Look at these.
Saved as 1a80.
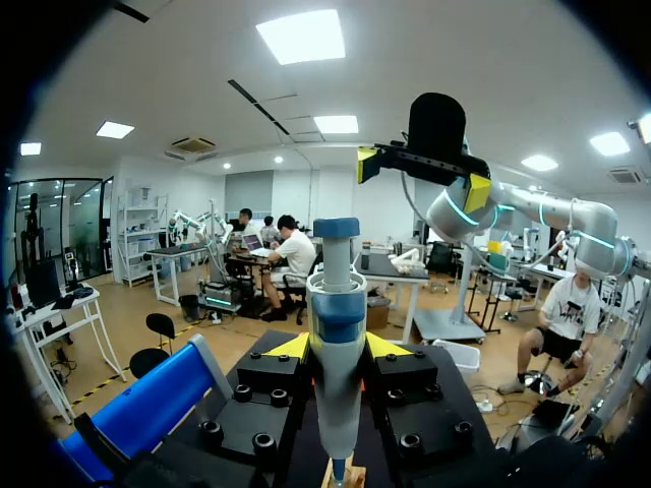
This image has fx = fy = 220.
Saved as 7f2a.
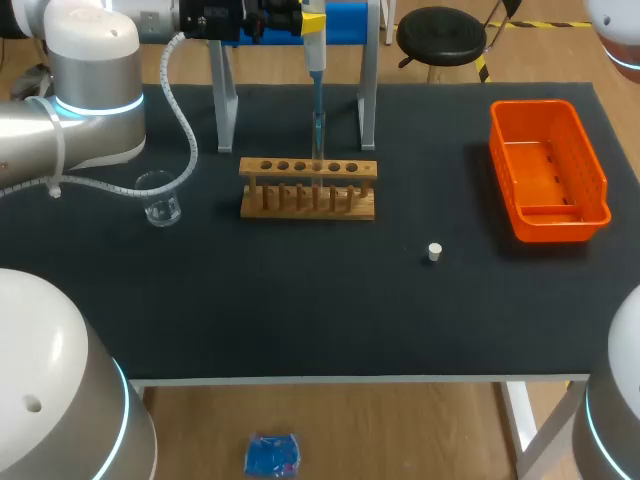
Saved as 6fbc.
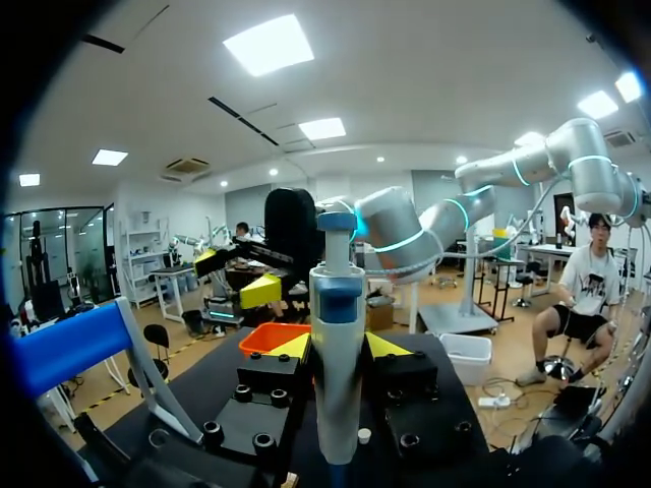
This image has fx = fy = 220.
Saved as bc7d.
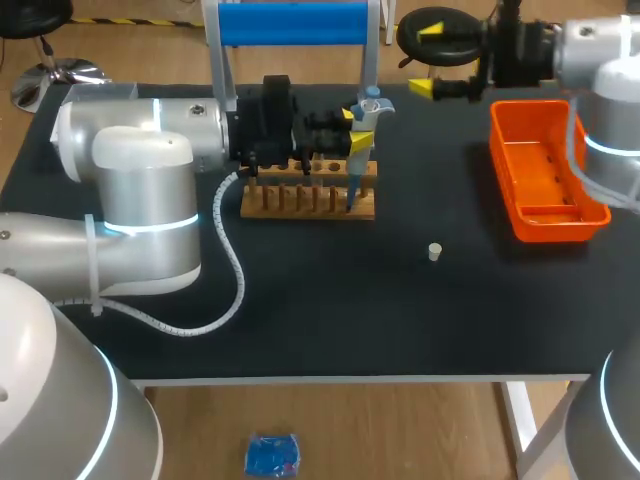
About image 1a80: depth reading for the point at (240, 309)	2.48 m
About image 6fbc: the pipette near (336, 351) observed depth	0.09 m
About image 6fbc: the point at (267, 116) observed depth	2.25 m
